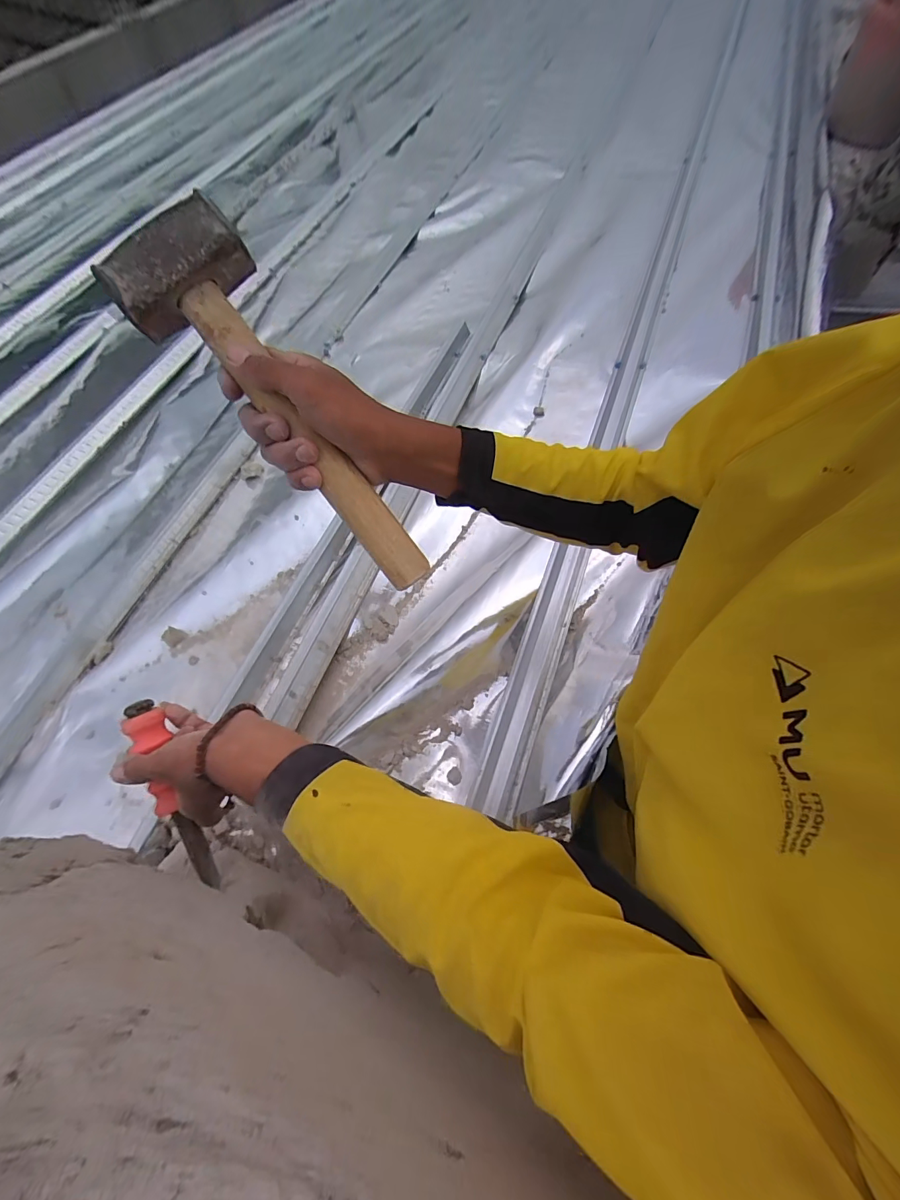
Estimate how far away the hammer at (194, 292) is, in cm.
30.2
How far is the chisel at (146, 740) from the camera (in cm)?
37.5
